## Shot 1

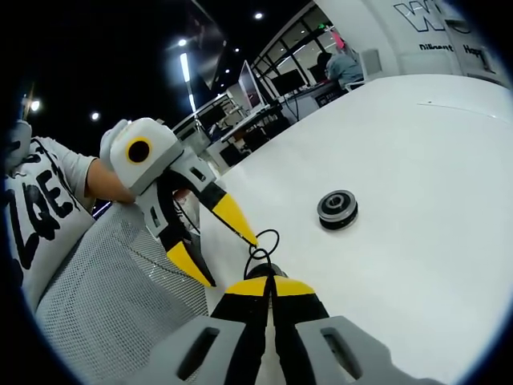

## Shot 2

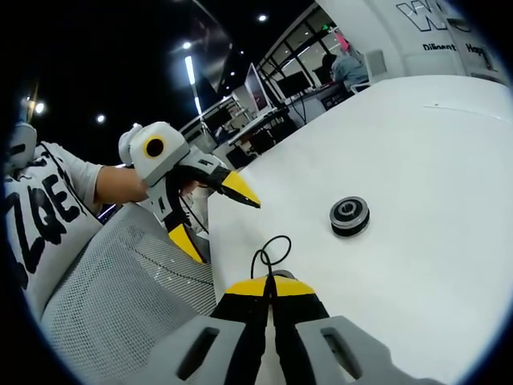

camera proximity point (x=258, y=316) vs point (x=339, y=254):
Point (x=258, y=316)
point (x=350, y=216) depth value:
0.15m
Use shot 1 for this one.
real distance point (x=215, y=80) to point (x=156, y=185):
0.89m
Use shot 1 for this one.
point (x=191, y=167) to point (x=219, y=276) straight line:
0.14m
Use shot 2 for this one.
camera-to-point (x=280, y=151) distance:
0.52m
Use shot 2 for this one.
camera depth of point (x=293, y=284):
0.09m
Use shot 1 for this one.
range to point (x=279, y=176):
0.32m
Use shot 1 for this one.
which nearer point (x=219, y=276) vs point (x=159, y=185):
Point (x=159, y=185)
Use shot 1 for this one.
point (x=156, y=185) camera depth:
0.16m
